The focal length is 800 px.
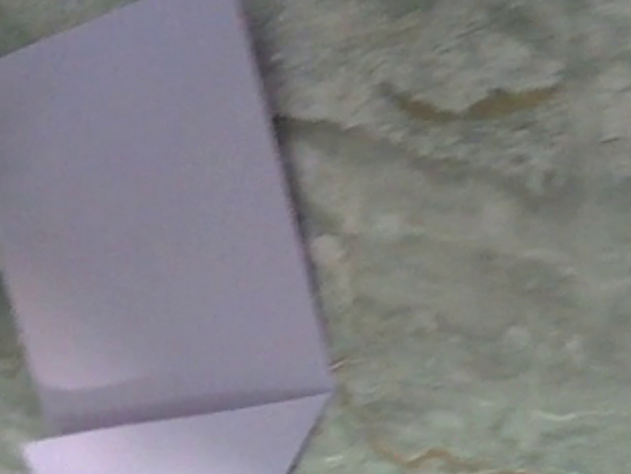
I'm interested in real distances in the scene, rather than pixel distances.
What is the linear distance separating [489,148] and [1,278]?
0.200 meters

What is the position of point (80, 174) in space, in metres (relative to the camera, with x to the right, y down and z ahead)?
(-0.068, -0.018, 0.236)

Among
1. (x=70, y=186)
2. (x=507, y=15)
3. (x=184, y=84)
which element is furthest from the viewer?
(x=70, y=186)

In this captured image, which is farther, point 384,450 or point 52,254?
point 52,254

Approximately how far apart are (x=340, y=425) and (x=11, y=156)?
142mm

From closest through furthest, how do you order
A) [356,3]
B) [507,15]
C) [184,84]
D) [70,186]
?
1. [507,15]
2. [356,3]
3. [184,84]
4. [70,186]

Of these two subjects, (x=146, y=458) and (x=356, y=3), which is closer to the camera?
(x=356, y=3)

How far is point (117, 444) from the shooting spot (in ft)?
0.756

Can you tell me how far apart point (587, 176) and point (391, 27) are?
5.4 cm

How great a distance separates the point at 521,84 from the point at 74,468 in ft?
0.582

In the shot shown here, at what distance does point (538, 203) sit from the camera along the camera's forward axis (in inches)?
5.77

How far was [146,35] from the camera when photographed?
217 mm

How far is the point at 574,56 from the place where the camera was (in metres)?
0.140

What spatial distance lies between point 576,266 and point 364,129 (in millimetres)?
56

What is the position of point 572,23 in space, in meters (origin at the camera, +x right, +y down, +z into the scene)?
(0.046, -0.038, 0.140)

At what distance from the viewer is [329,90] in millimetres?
179

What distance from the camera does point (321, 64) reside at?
0.180 metres

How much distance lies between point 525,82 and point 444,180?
26 mm

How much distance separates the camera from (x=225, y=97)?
0.621ft

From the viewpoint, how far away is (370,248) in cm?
17.4

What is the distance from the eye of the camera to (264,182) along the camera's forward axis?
0.614 feet

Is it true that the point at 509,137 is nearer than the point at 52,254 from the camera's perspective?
Yes

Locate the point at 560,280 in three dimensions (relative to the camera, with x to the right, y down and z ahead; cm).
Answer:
(4.5, 0.8, 14.5)
